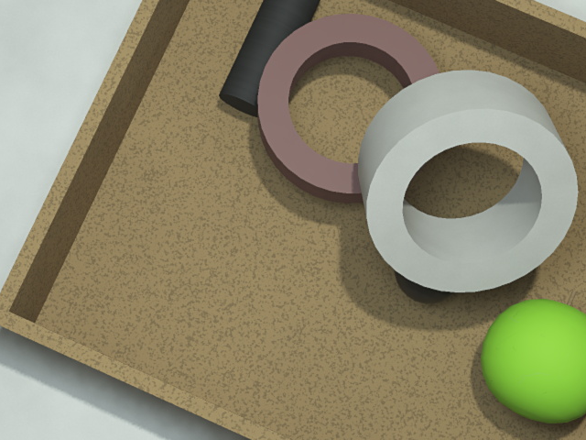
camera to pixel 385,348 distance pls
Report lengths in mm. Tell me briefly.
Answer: Pixel 385,348 is at a depth of 787 millimeters.
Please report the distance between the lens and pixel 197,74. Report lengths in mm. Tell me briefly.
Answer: Looking through the camera, pixel 197,74 is about 818 millimeters away.
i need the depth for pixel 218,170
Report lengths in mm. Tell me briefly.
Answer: Pixel 218,170 appears at a camera distance of 807 millimeters.
